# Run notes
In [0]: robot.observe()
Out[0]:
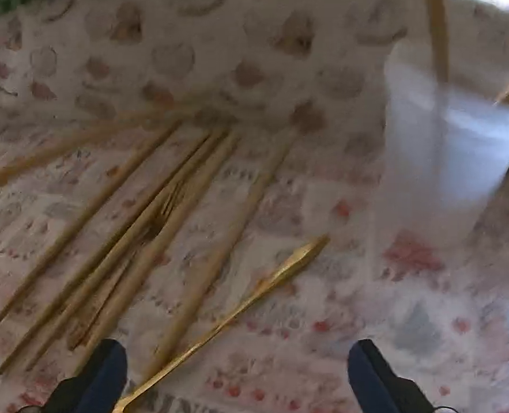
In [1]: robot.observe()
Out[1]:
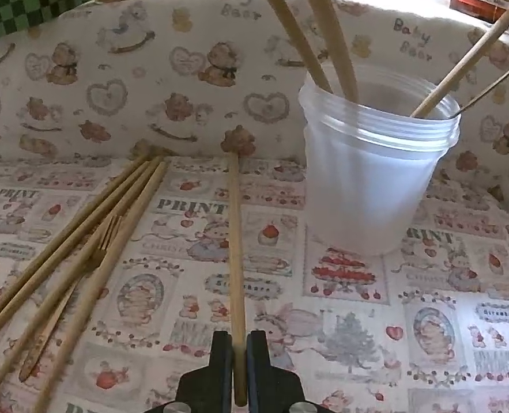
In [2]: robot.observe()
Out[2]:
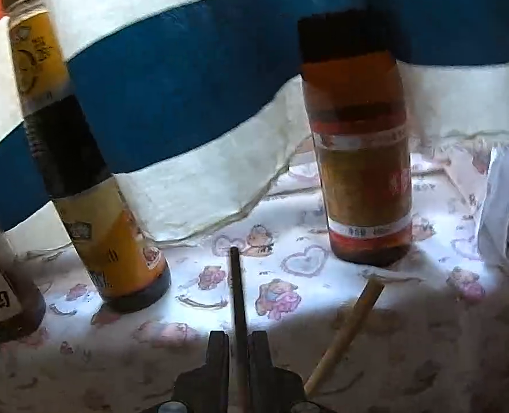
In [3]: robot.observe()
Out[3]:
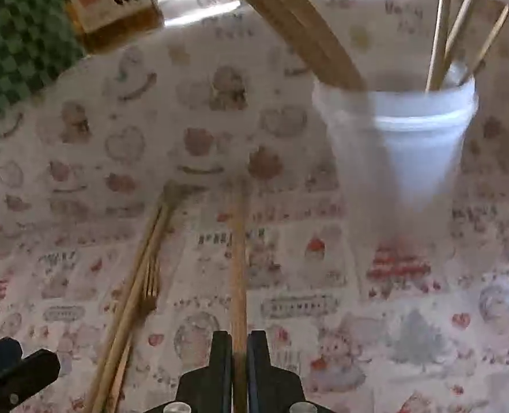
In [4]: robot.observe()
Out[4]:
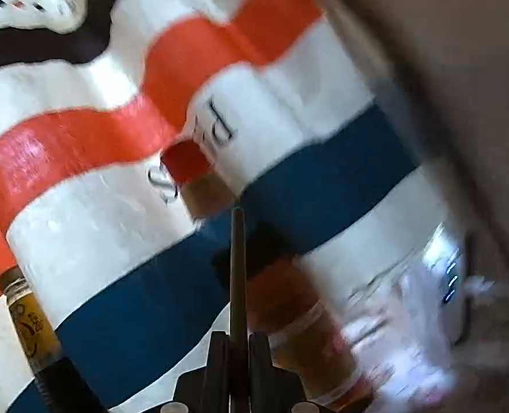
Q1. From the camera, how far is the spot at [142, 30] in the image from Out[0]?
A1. 24.9cm

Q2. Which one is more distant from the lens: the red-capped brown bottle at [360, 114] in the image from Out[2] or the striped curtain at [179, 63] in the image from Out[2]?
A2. the red-capped brown bottle

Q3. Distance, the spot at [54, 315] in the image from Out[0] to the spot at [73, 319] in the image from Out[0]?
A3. 1.4cm

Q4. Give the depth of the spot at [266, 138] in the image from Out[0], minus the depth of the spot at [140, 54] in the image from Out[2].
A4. 15.2cm

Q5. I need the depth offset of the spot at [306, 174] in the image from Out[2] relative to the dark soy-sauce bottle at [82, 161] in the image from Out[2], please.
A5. 10.9cm

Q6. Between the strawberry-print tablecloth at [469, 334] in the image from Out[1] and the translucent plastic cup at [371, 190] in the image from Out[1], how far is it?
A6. 10.8cm

